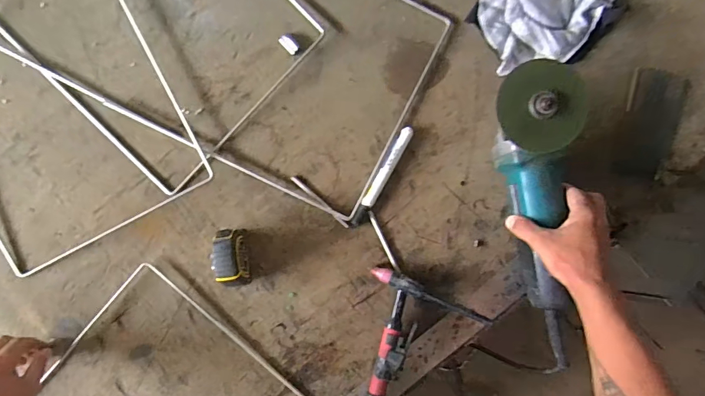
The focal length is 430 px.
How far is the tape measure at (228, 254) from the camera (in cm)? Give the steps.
Endpoints: (230, 229), (231, 285)
Actual span ≈ 7.2 cm
Apparent span = √((231 - 230)² + (285 - 229)²) = 56 px
Distance from the camera = focal length · actual span / apparent span = 430 · 7.2 / 56 = 55.3 cm
